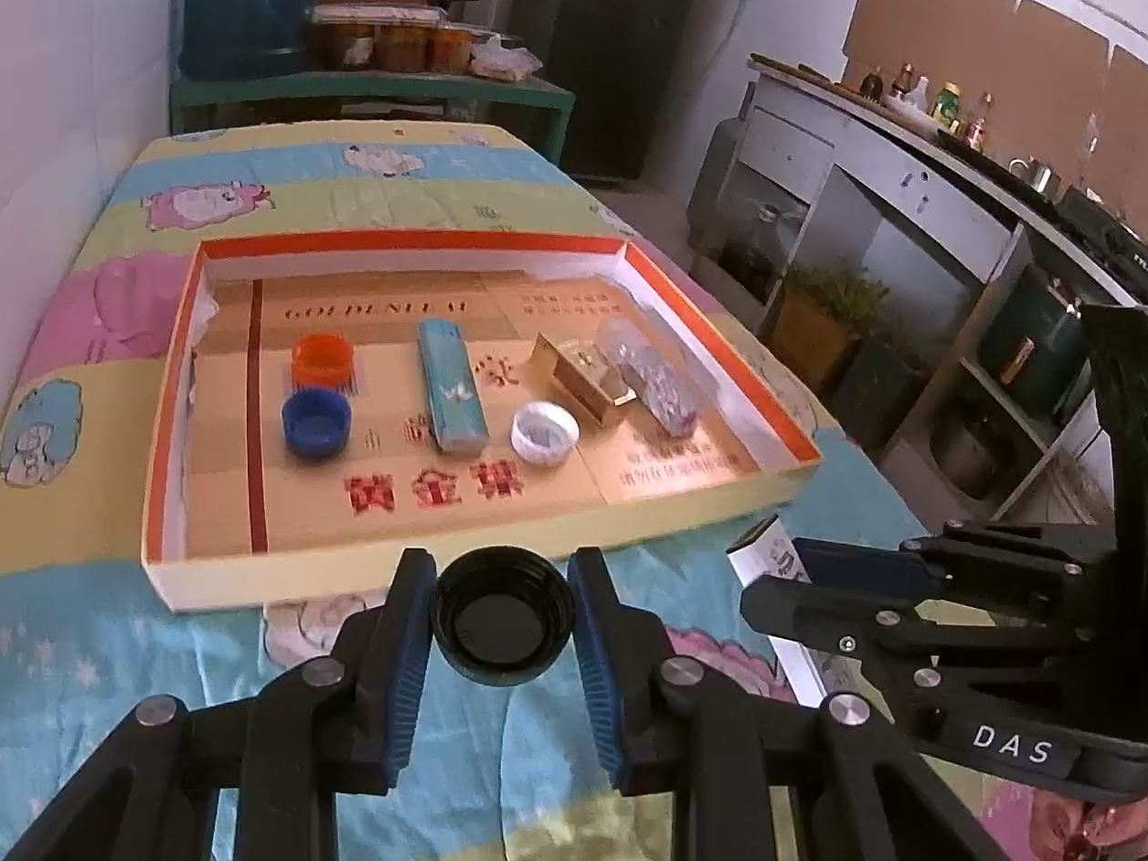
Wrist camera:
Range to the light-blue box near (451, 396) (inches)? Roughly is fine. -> 10 in.
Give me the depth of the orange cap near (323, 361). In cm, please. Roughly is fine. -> 26 cm.
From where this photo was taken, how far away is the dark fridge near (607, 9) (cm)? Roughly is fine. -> 169 cm.
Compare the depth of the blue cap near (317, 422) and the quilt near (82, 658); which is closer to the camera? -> The quilt.
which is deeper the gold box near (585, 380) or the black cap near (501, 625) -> The gold box.
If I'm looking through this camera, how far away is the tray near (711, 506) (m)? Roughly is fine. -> 0.24 m.
